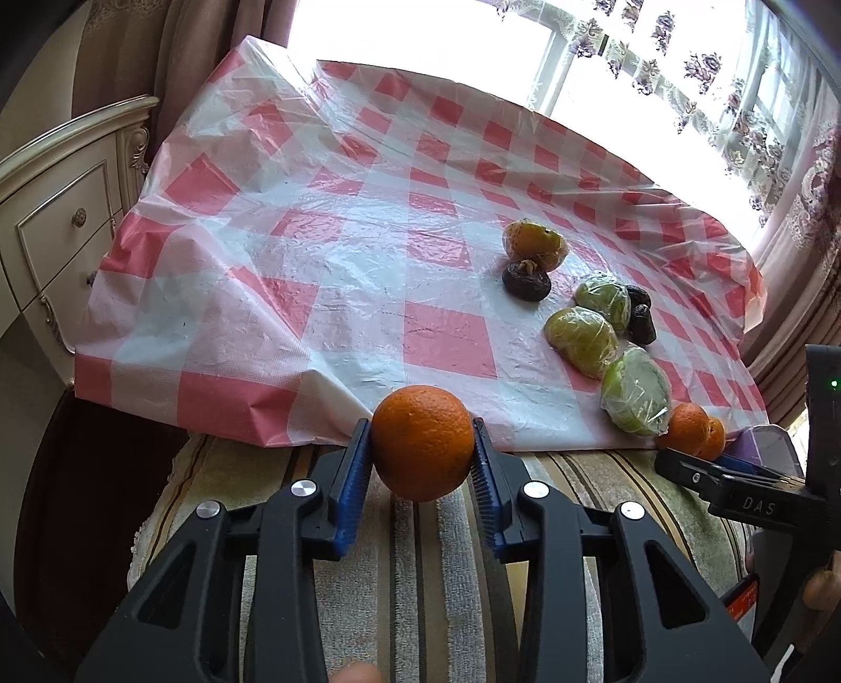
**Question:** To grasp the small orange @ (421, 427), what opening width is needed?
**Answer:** 1.3 in

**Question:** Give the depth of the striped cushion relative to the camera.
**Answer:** 3.5 in

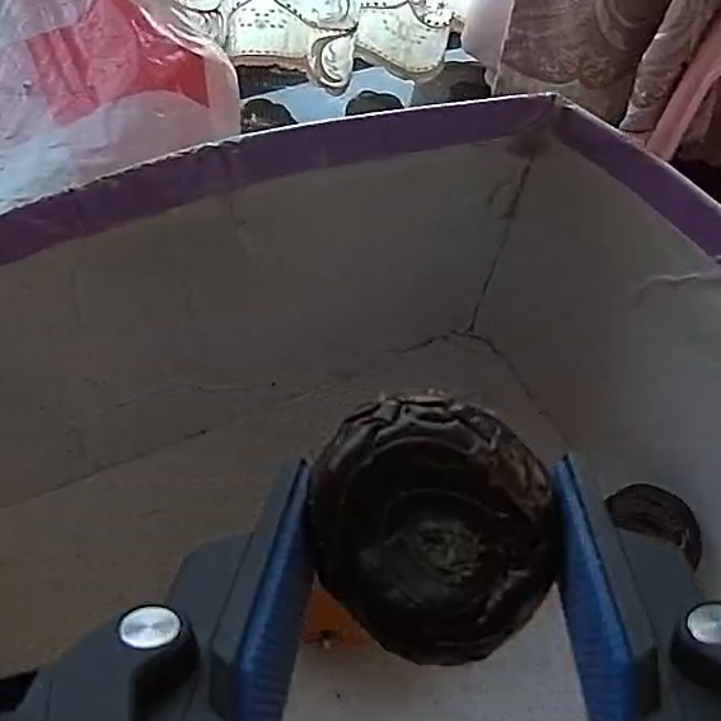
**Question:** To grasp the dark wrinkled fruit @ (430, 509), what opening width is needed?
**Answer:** 1.5 in

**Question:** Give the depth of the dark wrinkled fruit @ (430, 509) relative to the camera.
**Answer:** 4.1 in

